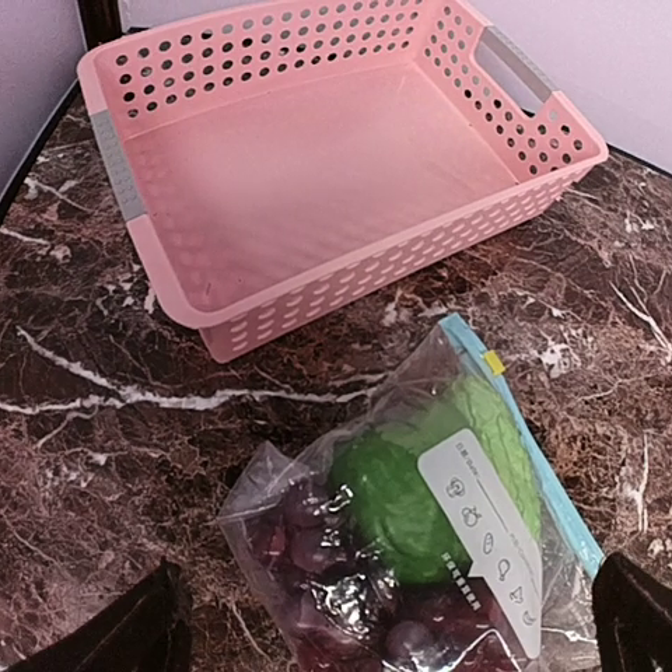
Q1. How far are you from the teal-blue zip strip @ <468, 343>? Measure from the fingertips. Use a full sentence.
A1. The gap between the jaw tips and the teal-blue zip strip @ <468, 343> is about 0.195 m.

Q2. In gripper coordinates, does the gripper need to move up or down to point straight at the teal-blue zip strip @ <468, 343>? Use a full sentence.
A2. For pointing at the teal-blue zip strip @ <468, 343>, the required vertical shift in gripper coordinates is down.

